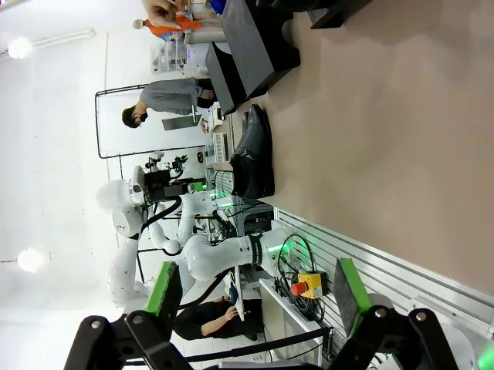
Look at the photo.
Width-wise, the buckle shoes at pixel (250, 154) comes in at 4 inches.
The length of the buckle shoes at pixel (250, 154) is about 10 inches.
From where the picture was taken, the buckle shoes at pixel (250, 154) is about 30 inches away.
